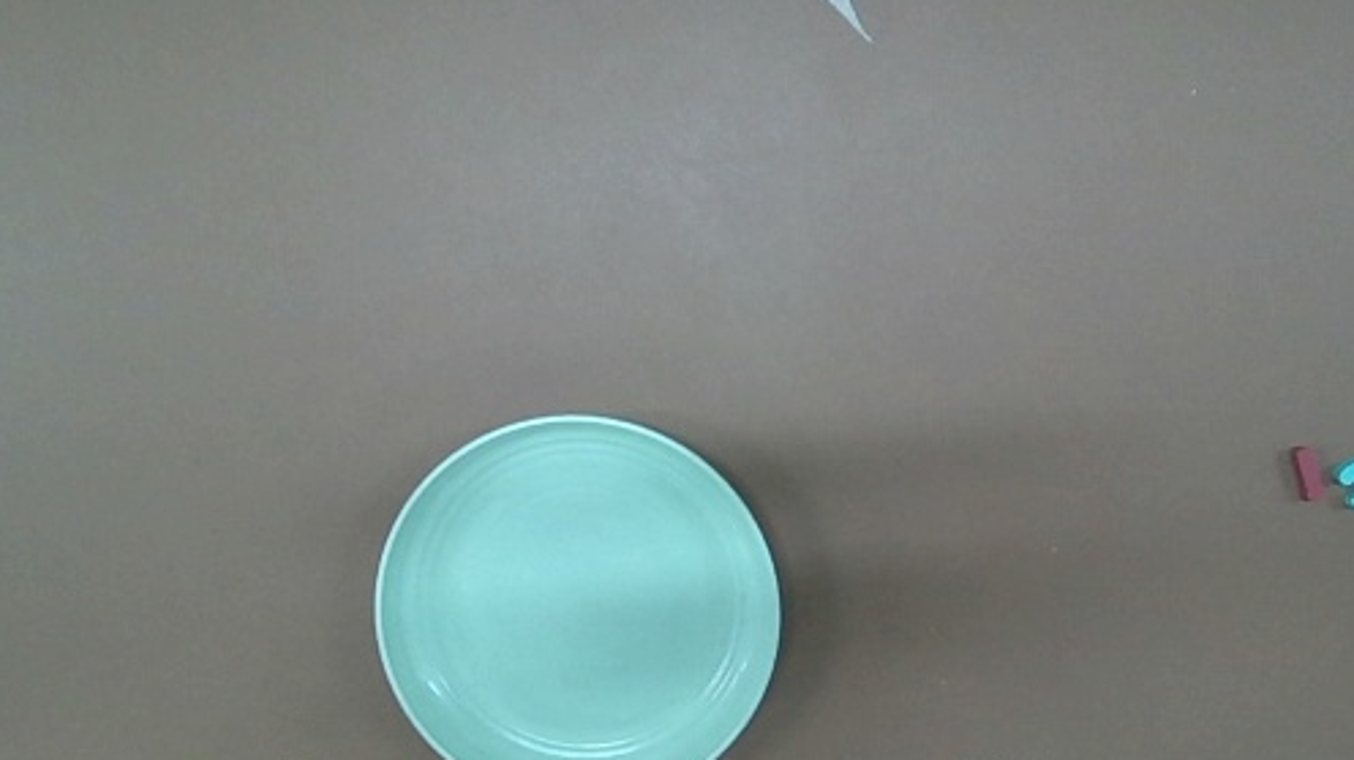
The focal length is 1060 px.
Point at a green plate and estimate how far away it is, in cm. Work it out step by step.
Pixel: (578, 595)
Opposite edges: (377, 612), (777, 612)
Size in the image = 777 - 377 = 400 px
Physical size ≈ 19.6 cm
Depth = focal length · physical size / size in the image = 1060 · 19.6 / 400 = 51.9 cm
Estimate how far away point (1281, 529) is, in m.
0.53
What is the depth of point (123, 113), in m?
0.52
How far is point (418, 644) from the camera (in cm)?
52.4
